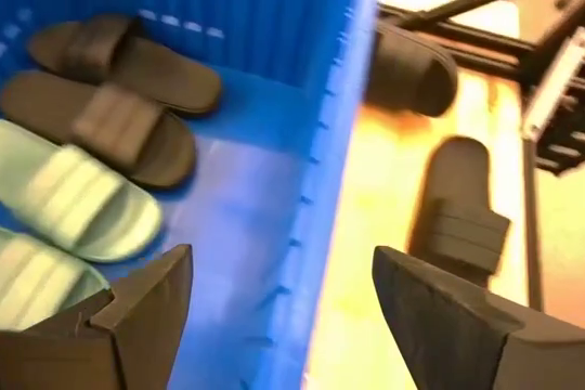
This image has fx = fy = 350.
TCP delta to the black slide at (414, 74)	Right: 20 cm, up: 5 cm, forward: 38 cm.
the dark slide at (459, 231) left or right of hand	Right.
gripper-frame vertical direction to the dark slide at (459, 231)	Down.
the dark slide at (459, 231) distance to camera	40 cm.
